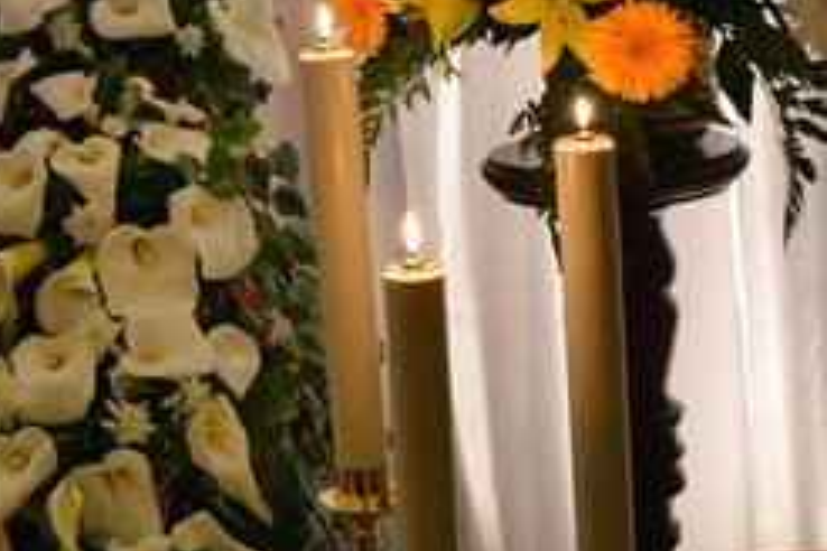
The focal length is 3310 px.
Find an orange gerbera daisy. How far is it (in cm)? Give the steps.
Position in the image: (640, 48)
Edges: (586, 48), (697, 52)
Size in pixels = √((697 - 586)² + (52 - 48)²) = 111 px
True size ≈ 10.6 cm
Depth = focal length · true size / size in pixels = 3310 · 10.6 / 111 = 316.1 cm
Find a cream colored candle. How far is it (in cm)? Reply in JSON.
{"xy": [425, 485], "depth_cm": 258.0}
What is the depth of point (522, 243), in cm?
416.0
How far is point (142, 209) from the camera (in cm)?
333.8
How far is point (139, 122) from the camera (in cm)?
336.8
